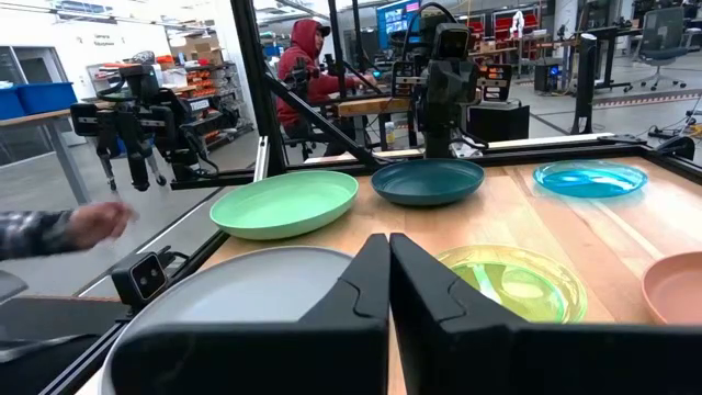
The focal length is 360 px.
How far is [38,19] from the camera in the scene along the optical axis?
12.492 ft

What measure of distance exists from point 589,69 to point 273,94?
4.294 m

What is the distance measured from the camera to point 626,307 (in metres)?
0.319

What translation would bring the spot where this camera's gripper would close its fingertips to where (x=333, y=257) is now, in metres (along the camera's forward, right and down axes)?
(0.326, -0.032, 0.052)

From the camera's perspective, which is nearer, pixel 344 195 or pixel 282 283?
pixel 282 283

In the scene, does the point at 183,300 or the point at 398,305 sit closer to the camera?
the point at 398,305

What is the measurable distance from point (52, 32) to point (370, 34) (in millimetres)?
3520

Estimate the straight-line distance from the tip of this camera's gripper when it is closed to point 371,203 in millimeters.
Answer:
515

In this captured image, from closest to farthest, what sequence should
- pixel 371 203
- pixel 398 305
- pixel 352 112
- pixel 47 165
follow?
pixel 398 305, pixel 371 203, pixel 352 112, pixel 47 165

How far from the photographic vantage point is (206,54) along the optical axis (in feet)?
15.230

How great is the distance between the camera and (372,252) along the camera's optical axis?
0.092 meters

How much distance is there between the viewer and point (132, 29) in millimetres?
4609

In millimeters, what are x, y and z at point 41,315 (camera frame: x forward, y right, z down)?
(452, -397, 149)

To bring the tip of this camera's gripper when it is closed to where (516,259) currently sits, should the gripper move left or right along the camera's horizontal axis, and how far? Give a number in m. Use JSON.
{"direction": "right", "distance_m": 0.180}

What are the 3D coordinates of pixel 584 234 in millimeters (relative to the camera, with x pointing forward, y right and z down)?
(444, 292, 44)

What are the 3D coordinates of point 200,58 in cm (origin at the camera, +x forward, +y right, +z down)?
(465.9, -198.6, -184.5)

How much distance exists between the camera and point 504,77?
22.62 inches

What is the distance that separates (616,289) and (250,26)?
750 millimetres

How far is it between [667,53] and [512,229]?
5.934 meters

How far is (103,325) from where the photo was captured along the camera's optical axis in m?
0.405

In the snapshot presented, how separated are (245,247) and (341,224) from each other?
15.0 centimetres

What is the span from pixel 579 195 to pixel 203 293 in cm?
54.6

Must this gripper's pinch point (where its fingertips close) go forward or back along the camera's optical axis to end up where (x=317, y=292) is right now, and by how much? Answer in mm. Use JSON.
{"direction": "forward", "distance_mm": 279}

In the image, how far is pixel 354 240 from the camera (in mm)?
506

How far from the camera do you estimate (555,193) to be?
0.563m

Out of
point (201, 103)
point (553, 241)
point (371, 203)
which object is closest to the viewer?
point (553, 241)

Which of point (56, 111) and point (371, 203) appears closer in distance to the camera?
point (371, 203)
